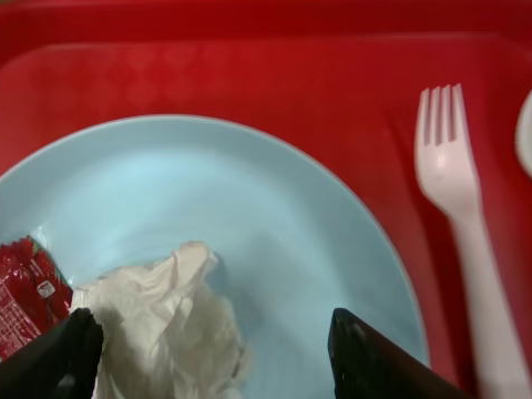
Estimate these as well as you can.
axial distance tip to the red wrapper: 3.4 cm.
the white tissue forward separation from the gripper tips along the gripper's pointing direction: 0.8 cm.
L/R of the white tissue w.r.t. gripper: Left.
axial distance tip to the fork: 7.5 cm.
